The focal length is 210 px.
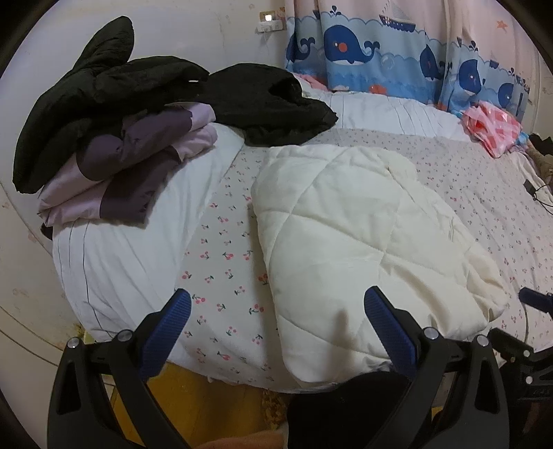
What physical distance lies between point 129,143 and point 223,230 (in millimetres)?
206

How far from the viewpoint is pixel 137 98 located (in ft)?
0.731

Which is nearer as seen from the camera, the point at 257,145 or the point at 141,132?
the point at 141,132

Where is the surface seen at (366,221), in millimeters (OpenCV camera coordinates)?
(82, -10, 184)

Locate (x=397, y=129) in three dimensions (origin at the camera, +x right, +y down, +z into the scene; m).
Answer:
(0.452, -0.387, 0.639)

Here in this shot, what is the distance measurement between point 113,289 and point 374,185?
0.367m

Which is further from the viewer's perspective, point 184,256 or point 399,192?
point 184,256

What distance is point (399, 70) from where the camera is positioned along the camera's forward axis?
28.27 inches

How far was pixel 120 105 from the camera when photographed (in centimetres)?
20.9

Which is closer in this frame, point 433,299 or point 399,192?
point 433,299

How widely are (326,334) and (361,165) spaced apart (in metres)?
0.187

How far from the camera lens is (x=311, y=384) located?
12.7 cm

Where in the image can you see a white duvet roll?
(132,248)

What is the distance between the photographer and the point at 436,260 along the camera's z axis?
0.500ft

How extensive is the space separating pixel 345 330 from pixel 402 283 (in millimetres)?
62

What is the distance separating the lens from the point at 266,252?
7.83 inches

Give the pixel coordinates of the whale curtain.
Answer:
(380,59)

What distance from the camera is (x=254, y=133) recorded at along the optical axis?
1.814ft

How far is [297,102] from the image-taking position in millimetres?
602
